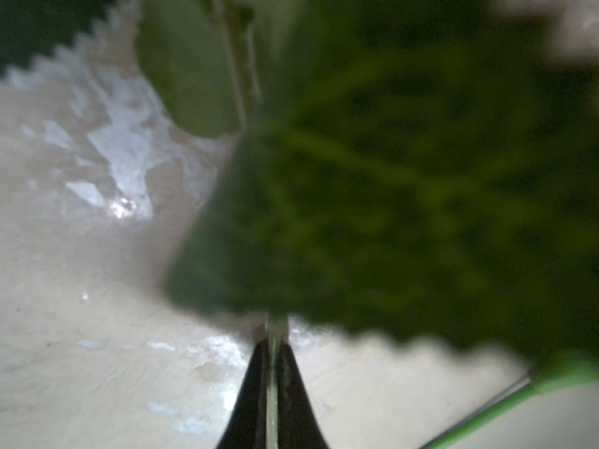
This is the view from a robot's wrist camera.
Report the depth value at point (x=44, y=264). [cm] Leave out the unit.
6.0
Tell me how far into the scene point (x=181, y=249) sits, measured from the camera. [cm] Leave out the unit.
6.6
From the camera, how far is point (x=212, y=176), in cm? Leave out the unit.
5.9
closer to camera: point (x=39, y=264) or point (x=391, y=399)?
point (x=39, y=264)
Give the depth of point (x=156, y=62) relative to the camera. [cm] Leave out the unit.
4.7
Give the depth of point (x=500, y=367) relative to the camera. [cm] Leave out the unit.
12.4
